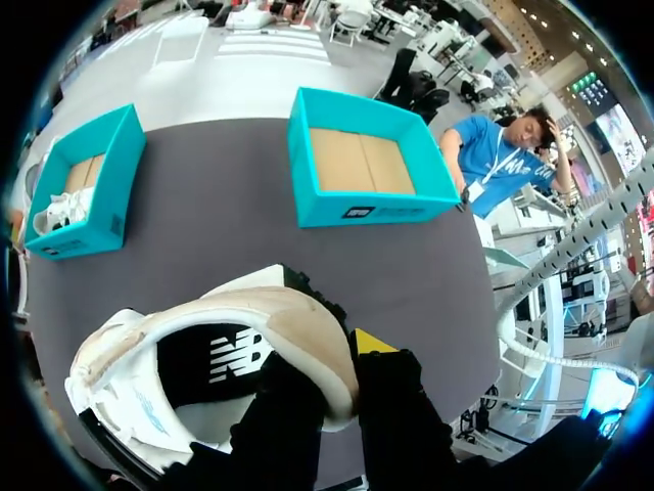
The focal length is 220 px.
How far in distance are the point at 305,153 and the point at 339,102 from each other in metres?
0.225

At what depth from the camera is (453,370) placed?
1.638ft

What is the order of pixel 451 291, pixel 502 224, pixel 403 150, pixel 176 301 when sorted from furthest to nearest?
pixel 502 224, pixel 403 150, pixel 451 291, pixel 176 301

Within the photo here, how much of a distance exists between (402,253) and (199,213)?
0.475 meters

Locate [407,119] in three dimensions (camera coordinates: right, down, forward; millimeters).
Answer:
(193, -393, 532)

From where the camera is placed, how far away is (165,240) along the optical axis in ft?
1.051

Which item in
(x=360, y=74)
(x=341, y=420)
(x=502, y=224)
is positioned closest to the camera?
(x=341, y=420)

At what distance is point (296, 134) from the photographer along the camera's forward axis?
399 mm

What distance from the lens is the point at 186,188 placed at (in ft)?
1.180

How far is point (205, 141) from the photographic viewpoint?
1.309 ft

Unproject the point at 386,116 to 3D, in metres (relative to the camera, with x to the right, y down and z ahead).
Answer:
(0.127, -0.384, 0.516)

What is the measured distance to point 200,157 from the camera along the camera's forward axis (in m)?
0.387

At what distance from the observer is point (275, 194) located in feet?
1.434

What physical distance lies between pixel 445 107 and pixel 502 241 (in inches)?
98.77

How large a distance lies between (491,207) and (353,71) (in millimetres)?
1055

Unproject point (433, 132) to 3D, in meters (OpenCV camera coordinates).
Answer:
(1.171, -1.519, 2.270)

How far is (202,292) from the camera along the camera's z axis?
1.091 feet

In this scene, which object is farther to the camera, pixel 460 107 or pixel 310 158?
pixel 460 107

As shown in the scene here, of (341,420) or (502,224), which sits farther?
(502,224)

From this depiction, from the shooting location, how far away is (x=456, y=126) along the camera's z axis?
0.810m

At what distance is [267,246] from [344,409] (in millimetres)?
371

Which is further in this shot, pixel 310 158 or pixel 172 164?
pixel 172 164

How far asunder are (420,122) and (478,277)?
54.6 cm
